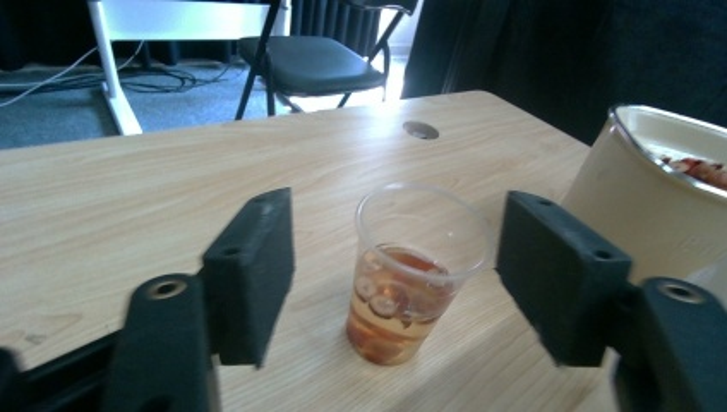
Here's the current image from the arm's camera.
Taking its longest dimension, the cup seen at (x=426, y=236) measures about 102 mm.
The estimated width of the cup seen at (x=426, y=236) is 58 mm.
